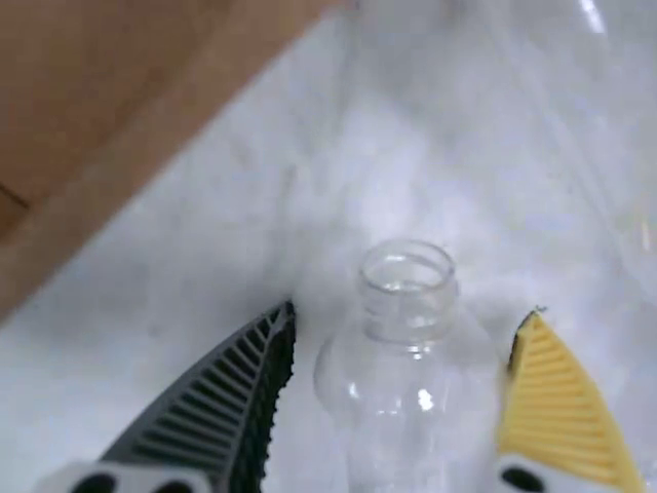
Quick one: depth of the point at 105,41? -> 83 mm
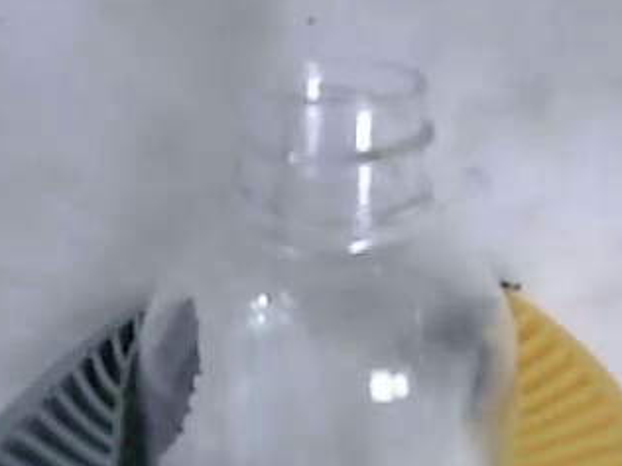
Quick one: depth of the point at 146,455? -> 127 mm
